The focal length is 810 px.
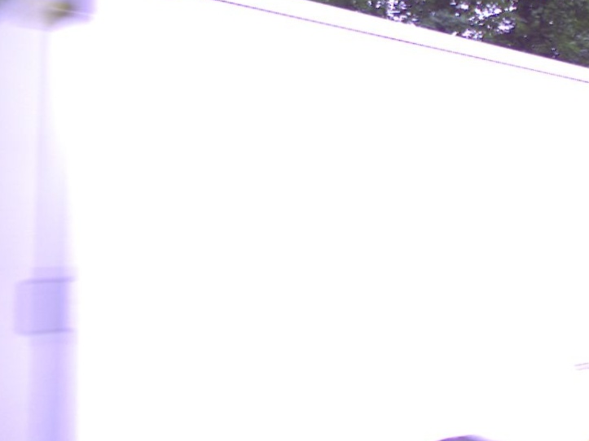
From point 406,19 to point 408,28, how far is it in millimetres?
29

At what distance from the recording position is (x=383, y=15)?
2.53 m

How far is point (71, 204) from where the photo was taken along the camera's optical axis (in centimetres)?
201

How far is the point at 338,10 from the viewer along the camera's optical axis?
243cm

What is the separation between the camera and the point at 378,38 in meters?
2.58

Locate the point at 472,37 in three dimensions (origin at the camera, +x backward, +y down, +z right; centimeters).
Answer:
(-278, -62, 62)

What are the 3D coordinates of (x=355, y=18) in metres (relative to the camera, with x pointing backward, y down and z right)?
(-2.49, -0.60, 0.19)

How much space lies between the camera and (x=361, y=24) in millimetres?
2501

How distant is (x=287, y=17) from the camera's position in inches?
94.1

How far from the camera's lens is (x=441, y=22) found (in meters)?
2.58

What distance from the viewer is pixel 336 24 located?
8.19 feet

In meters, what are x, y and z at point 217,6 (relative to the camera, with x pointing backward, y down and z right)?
(-2.22, -0.56, -0.21)

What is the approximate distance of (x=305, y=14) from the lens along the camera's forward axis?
7.86ft
